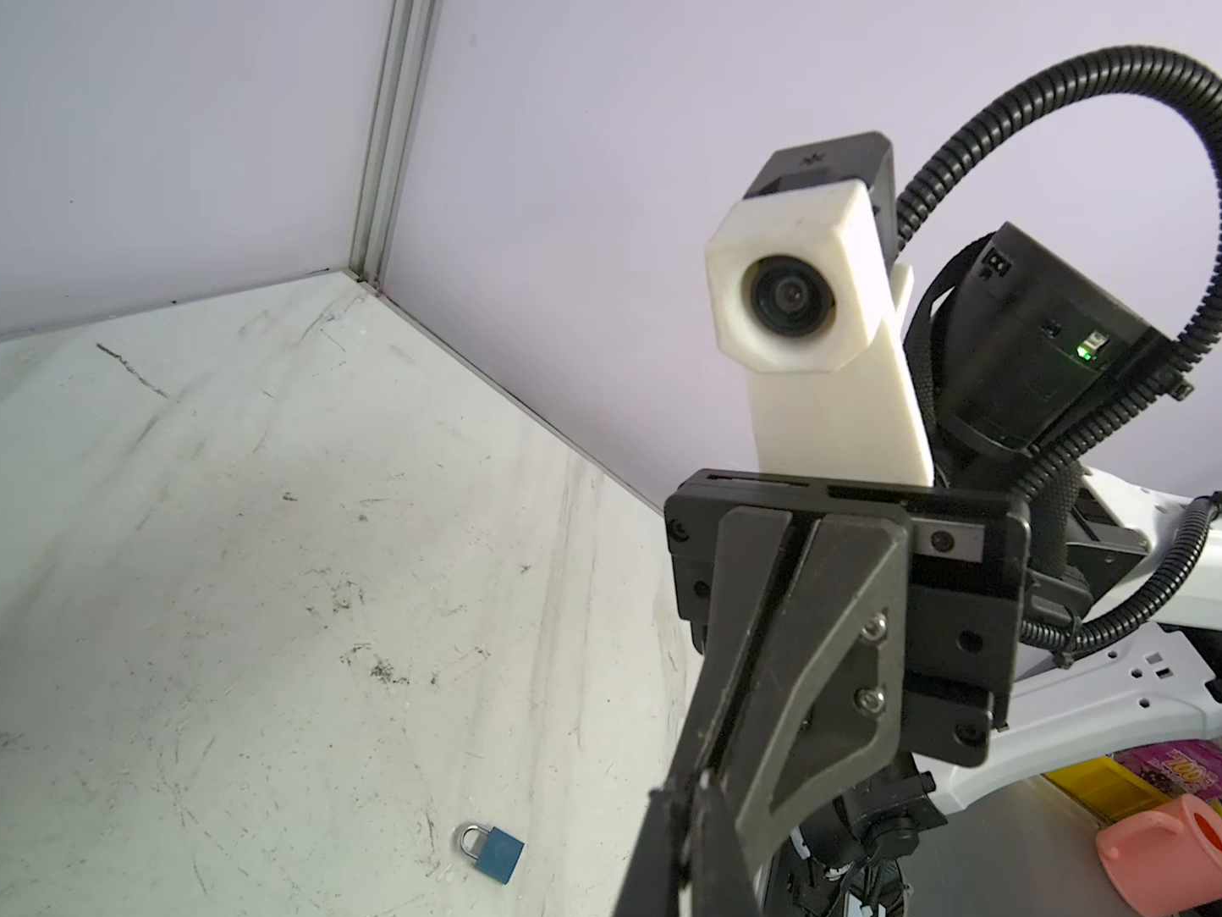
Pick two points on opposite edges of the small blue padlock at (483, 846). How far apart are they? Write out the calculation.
True size ≈ 4.5 cm
Opposite edges: (458, 832), (516, 865)
Apparent size = √((516 − 458)² + (865 − 832)²) = 67 px
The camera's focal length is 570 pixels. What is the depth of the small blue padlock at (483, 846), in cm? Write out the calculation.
Distance from the camera = focal length × true size / apparent size = 570 × 4.5 / 67 = 38.3 cm
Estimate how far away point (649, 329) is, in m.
0.69
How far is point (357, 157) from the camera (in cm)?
65.5
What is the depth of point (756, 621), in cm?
13.3
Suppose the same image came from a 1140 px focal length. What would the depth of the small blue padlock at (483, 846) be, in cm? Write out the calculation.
Distance from the camera = focal length × true size / apparent size = 1140 × 4.5 / 67 = 76.6 cm
